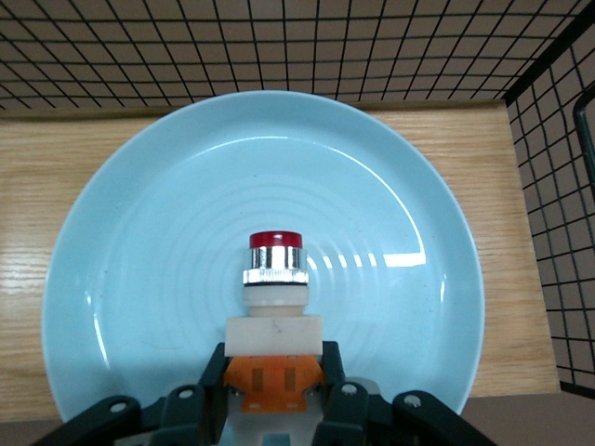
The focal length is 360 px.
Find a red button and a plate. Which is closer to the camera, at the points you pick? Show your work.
Red button: at (270, 237), depth: about 14.3 cm
Plate: at (143, 285), depth: about 17.0 cm
Compare the depths: 14.3 < 17.0
Closer to the camera: red button
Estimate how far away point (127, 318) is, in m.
0.17
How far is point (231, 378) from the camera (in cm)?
13.6
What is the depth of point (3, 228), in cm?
19.1
